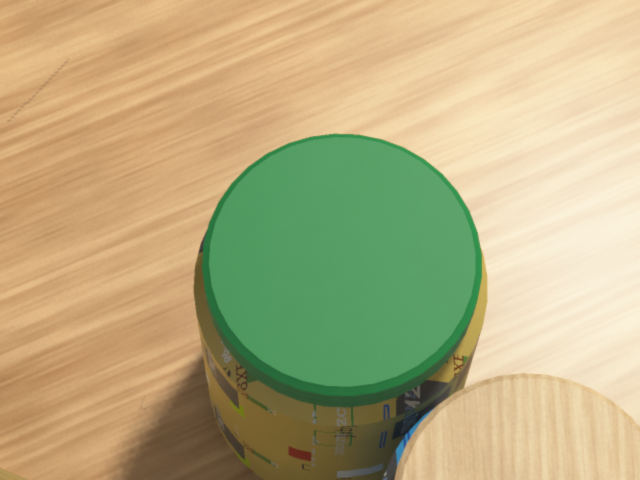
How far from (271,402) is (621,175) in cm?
19.0

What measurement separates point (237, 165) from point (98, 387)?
9.2 cm

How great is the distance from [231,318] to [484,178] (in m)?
0.169

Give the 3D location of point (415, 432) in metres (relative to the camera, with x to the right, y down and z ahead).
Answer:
(0.026, 0.051, 0.477)

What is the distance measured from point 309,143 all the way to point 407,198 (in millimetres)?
32

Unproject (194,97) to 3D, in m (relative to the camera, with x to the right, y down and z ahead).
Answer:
(-0.044, -0.050, 0.632)

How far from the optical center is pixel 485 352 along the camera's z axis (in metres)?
0.599

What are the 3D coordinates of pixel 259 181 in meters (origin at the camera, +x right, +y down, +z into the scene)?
(-0.017, -0.016, 0.494)

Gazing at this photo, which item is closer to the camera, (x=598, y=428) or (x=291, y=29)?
(x=598, y=428)

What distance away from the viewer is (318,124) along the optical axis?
2.063ft

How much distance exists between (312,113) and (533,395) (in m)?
0.184

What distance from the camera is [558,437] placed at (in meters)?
0.475

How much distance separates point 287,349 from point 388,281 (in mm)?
33

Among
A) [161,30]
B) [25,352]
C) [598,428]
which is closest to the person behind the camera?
[598,428]

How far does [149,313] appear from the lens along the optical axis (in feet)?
1.977

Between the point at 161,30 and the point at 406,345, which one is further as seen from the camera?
the point at 161,30

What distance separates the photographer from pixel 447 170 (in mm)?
623

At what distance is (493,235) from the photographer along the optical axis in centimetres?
61.4

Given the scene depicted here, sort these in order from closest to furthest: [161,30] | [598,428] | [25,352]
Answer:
[598,428]
[25,352]
[161,30]

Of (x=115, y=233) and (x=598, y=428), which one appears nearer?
(x=598, y=428)

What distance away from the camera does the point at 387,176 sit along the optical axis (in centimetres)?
49.5

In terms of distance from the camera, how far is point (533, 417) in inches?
18.77

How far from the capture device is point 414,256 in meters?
0.487
